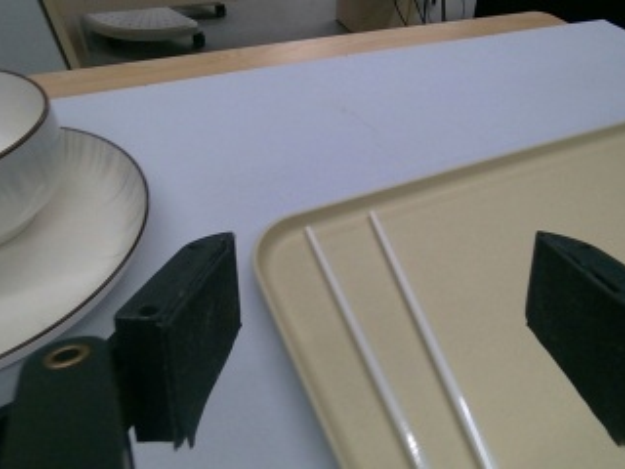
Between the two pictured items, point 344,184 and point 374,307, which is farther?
point 344,184

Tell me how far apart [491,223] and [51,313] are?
0.845 ft

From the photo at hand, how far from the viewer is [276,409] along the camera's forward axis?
19.3 centimetres

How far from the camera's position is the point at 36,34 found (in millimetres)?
1149

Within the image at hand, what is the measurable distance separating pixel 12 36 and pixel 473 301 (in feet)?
4.444

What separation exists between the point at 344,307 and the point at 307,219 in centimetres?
6.5

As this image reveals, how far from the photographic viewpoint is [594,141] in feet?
1.118

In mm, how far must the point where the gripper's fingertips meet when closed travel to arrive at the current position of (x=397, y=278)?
134

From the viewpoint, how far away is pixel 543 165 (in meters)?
0.320

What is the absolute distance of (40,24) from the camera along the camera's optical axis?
114.2cm

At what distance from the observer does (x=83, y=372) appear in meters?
0.063

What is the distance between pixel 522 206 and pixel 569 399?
13.8cm

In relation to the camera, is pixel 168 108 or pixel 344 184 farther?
pixel 168 108

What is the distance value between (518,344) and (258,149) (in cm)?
22.2

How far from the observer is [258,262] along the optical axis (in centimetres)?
23.8

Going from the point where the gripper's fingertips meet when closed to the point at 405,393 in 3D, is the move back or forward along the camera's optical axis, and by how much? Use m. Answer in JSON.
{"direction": "forward", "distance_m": 0.084}

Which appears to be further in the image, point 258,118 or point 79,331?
point 258,118

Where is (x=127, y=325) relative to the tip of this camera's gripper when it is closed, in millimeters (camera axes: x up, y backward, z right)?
(-7, 45, -46)

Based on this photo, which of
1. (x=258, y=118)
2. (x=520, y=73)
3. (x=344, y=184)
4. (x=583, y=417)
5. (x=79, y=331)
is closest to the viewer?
(x=583, y=417)

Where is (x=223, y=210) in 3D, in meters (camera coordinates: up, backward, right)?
(0.016, -0.280, -0.057)

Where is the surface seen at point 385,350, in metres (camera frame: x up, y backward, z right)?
(-0.058, -0.211, 0.037)

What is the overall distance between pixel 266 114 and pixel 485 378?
0.264 m

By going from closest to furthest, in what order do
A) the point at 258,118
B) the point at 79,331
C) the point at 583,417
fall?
1. the point at 583,417
2. the point at 79,331
3. the point at 258,118

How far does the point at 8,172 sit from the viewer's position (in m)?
0.202

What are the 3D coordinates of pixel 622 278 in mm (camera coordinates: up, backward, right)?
(-8, -74, 57)

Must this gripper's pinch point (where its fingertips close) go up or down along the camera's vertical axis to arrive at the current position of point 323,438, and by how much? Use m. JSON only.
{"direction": "down", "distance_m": 0.082}

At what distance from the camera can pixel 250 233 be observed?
26.6 centimetres
